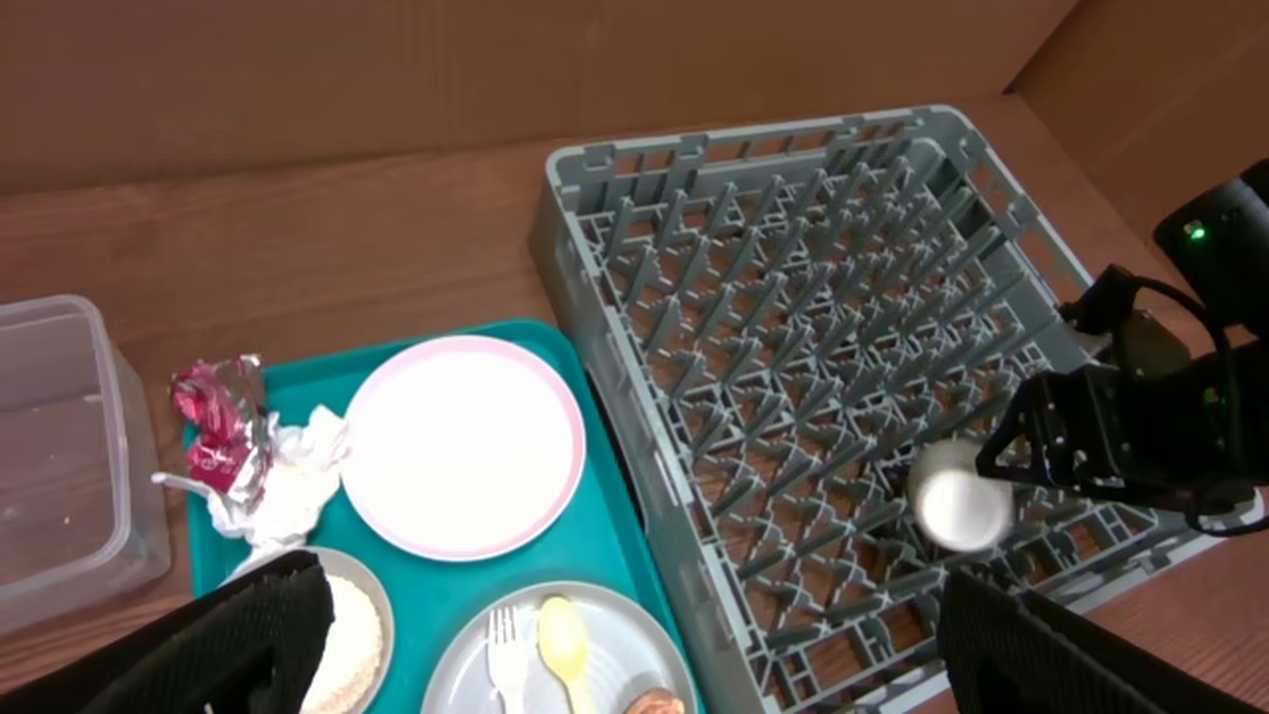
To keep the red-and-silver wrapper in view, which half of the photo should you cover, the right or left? right
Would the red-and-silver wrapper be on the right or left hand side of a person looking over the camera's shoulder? left
